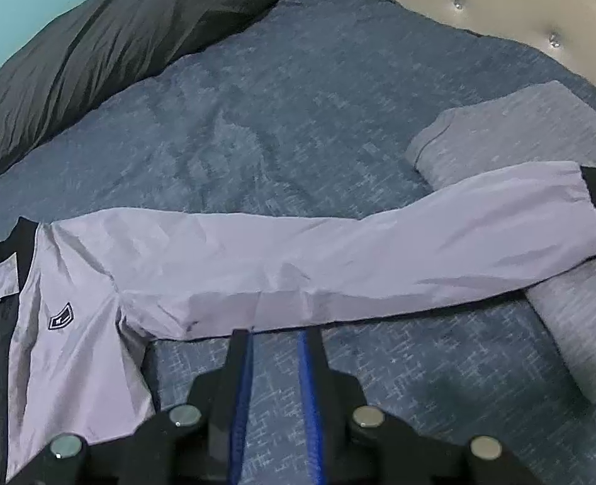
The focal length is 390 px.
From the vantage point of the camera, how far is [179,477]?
6.4 cm

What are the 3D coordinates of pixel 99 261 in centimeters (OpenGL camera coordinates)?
(-25.0, -2.5, -44.2)

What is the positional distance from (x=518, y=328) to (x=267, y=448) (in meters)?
0.229

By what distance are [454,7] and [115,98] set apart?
0.736 meters

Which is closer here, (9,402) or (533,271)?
(533,271)

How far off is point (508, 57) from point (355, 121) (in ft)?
0.868

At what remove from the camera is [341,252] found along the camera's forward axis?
31.0 cm

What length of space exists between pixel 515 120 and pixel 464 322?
0.225 metres

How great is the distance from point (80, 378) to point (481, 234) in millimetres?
397

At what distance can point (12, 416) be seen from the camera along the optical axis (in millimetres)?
327

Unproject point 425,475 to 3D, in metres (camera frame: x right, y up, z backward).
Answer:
(0.024, -0.043, -0.060)

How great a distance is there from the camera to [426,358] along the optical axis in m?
0.293

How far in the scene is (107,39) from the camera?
705mm

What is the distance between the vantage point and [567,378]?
235mm

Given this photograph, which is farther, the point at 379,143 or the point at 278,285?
the point at 379,143

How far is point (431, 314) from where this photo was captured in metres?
0.313

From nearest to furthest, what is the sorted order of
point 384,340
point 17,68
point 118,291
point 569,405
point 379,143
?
point 569,405 → point 384,340 → point 118,291 → point 379,143 → point 17,68

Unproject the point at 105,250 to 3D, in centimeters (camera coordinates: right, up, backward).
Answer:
(-24.6, -1.0, -45.3)

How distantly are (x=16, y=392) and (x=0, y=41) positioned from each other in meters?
0.996

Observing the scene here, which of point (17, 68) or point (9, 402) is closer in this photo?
point (9, 402)

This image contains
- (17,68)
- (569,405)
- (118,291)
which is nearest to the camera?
(569,405)

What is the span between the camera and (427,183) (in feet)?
1.325

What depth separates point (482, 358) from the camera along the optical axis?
273 millimetres
